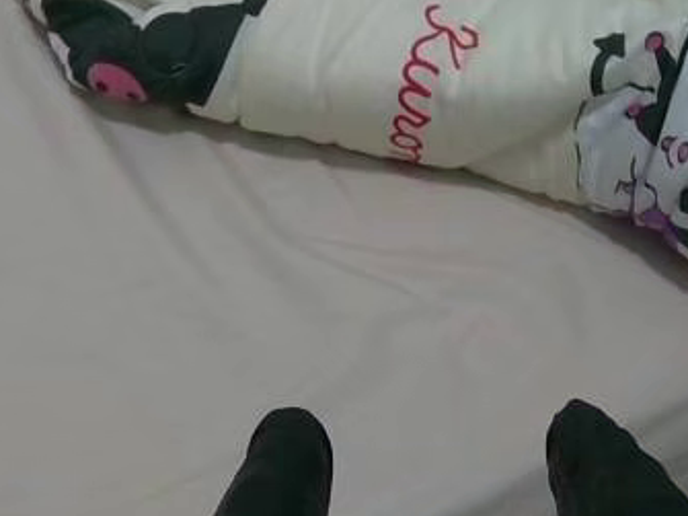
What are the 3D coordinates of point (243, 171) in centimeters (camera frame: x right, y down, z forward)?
(-6.4, -5.4, 54.3)

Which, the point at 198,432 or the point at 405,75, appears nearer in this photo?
the point at 198,432

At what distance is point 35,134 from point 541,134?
0.32 metres

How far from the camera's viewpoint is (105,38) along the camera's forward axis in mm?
531

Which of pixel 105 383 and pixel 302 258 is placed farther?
pixel 302 258

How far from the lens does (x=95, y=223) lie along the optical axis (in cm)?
50.5

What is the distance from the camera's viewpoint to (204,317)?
0.47 metres

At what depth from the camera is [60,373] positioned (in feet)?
1.44

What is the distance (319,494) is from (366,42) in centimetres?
44.4

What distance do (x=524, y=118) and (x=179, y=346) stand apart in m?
0.24

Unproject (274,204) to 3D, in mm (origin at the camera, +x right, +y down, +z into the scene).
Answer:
(-43, -32, 529)

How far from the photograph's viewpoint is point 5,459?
0.41 metres

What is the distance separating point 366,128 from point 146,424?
22.5 centimetres

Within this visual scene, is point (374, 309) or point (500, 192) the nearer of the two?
point (374, 309)

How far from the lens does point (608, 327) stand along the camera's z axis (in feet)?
1.63

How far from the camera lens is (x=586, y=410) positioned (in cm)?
10.0

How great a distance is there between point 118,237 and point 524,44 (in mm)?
266

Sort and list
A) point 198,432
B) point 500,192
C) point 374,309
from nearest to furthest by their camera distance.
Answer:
point 198,432 → point 374,309 → point 500,192

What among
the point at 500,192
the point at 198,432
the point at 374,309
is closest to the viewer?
the point at 198,432

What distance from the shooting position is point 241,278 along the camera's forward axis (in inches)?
19.29

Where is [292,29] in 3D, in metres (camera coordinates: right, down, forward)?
(-0.030, -0.136, 0.511)

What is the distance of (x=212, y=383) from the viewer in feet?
1.46

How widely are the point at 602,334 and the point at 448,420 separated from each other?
0.385 feet
